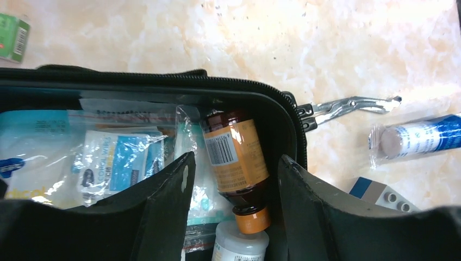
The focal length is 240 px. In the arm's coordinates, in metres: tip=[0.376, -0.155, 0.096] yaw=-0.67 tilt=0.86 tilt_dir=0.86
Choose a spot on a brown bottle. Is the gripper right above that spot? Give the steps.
Brown bottle: at (240, 147)
Where the gripper would land: (232, 156)
Error right in the picture: about 0.006 m
Error up in the picture: about 0.007 m
Picture right, in the arm's axes = (cos(yaw), sin(yaw)) = (cos(-0.67), sin(-0.67)) = (0.784, -0.621)
Picture up, in the arm's axes = (-sin(yaw), cos(yaw)) = (0.621, 0.784)
Move = error right * picture right + error up * picture up = 0.006 * (0.784, -0.621) + 0.007 * (0.621, 0.784) = (0.009, 0.002) m
Target = tip + move = (0.376, -0.155) + (0.009, 0.002) = (0.385, -0.153) m
Length of the move = sqrt(0.009^2 + 0.002^2) = 0.009 m
Lined up (within 0.02 m)? 0.009 < 0.02, so yes
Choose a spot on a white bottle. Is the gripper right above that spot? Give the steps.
White bottle: at (240, 245)
Where the gripper would land: (232, 156)
Error right in the picture: about 0.006 m
Error up in the picture: about -0.069 m
Picture right, in the arm's axes = (cos(yaw), sin(yaw)) = (cos(-0.67), sin(-0.67)) = (0.784, -0.621)
Picture up, in the arm's axes = (-sin(yaw), cos(yaw)) = (0.621, 0.784)
Move = error right * picture right + error up * picture up = 0.006 * (0.784, -0.621) + (-0.069) * (0.621, 0.784) = (-0.038, -0.058) m
Target = tip + move = (0.376, -0.155) + (-0.038, -0.058) = (0.338, -0.213) m
Length of the move = sqrt((-0.038)^2 + (-0.058)^2) = 0.069 m
Lined up (within 0.02 m)? 0.069 >= 0.02, so no
